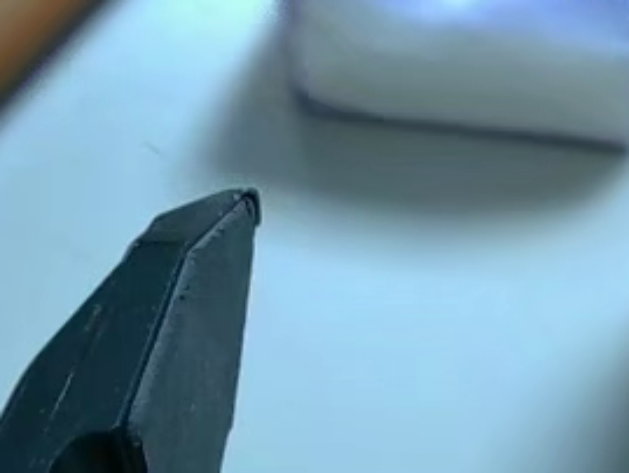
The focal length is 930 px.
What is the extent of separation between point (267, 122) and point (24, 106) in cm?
7.3

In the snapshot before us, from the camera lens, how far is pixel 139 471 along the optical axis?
2.86 inches

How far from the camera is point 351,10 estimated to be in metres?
0.232

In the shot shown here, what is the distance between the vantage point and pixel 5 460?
0.071 m

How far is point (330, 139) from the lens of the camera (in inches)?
10.20

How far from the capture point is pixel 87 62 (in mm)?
293

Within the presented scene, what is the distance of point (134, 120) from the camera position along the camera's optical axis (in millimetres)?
273

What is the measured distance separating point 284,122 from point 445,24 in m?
0.061

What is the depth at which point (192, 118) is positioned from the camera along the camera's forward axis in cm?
27.0

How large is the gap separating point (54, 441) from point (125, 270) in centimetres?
2.1

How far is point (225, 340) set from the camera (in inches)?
3.95

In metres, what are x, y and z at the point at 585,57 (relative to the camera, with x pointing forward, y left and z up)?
(0.218, -0.066, 0.044)

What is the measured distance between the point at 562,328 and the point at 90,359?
0.149 meters

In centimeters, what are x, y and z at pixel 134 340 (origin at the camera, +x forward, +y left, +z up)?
(7.9, 1.4, -0.8)

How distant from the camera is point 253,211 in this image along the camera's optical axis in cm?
11.5

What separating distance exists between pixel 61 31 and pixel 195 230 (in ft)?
0.718

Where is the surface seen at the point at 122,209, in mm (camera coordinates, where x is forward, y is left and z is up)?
(249, 49, 7)
